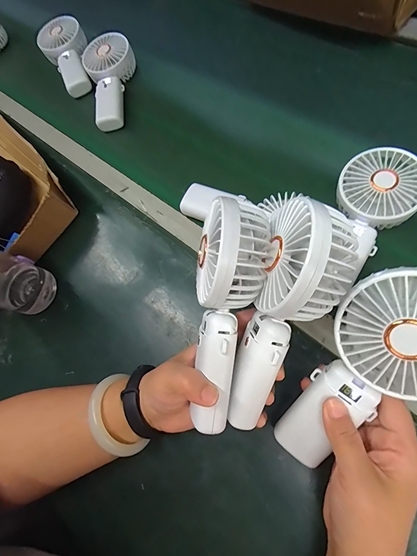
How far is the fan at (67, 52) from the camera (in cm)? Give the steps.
Edge pixels: (47, 22), (91, 91)
True span ≈ 16.2 cm
Span in pixels = √((91 − 47)² + (91 − 22)²) = 82 px
Focal length ≈ 290 px
Depth = focal length × true span ÷ span in pixels = 290 × 16.2 ÷ 82 = 57.3 cm
